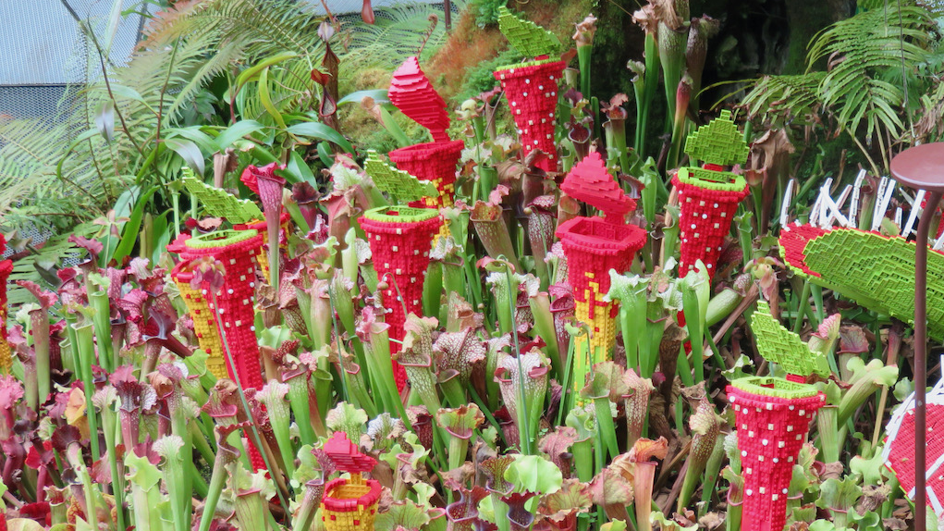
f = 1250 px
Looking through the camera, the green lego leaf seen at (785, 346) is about 195 centimetres away.
